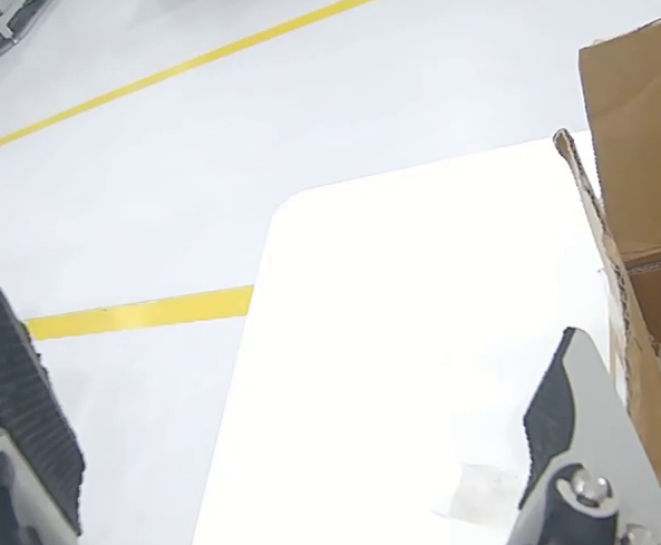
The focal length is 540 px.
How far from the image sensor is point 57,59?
336.5 centimetres

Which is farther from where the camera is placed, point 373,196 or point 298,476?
point 373,196

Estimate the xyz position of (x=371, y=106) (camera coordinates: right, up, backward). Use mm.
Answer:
(132, 538, -1776)

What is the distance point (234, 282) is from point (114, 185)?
0.94m

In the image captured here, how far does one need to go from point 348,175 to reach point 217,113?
31.56 inches

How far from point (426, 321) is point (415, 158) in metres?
1.10

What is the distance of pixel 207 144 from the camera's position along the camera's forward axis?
204.6 cm

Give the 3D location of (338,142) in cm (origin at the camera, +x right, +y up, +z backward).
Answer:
(2.4, 41.5, -173.8)

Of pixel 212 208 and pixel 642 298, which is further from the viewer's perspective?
pixel 212 208

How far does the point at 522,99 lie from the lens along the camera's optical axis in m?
1.53

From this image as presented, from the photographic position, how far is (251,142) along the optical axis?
76.07 inches

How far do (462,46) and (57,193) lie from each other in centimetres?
177.9

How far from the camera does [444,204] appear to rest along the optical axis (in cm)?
60.3

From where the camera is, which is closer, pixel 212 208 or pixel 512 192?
pixel 512 192

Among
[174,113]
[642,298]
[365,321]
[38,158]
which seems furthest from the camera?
[38,158]

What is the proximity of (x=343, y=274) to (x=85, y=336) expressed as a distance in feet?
4.48

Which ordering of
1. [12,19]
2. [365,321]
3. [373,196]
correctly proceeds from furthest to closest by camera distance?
[12,19] > [373,196] > [365,321]

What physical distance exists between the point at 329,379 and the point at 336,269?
0.14 meters

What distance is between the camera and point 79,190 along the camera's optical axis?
2.26 m

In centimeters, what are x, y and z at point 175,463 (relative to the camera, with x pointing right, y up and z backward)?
(-38.2, -47.1, -126.8)

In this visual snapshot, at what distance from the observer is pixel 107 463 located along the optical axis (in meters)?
1.35

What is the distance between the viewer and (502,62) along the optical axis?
5.417 ft

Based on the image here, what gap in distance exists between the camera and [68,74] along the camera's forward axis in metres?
3.11
